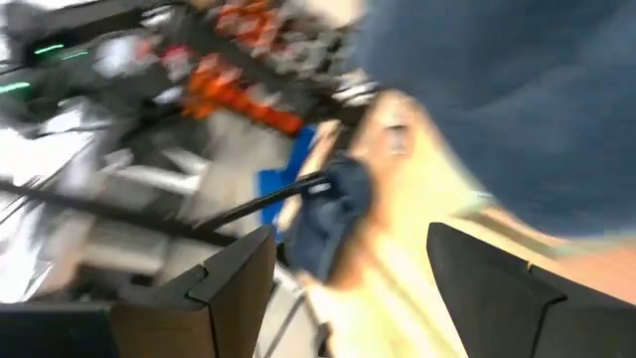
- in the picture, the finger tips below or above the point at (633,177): below
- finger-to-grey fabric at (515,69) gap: 13.7 centimetres
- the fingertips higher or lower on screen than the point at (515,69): lower
